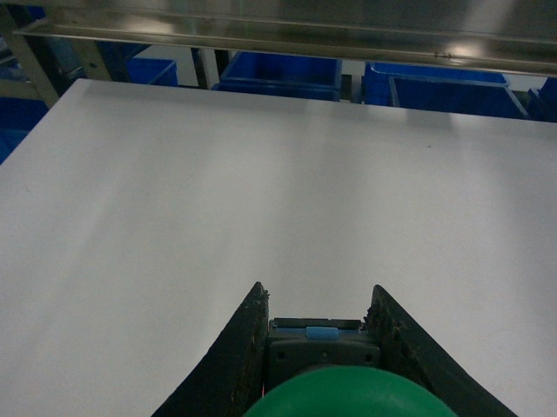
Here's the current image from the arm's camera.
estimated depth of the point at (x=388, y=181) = 0.380 m
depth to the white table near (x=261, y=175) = 0.384 m
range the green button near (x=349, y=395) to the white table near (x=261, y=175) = 0.335 m
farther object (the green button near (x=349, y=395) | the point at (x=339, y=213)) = the point at (x=339, y=213)
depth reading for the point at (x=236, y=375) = 0.065 m
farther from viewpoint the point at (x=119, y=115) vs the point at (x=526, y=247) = the point at (x=119, y=115)
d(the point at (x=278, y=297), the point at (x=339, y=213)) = 0.110 m
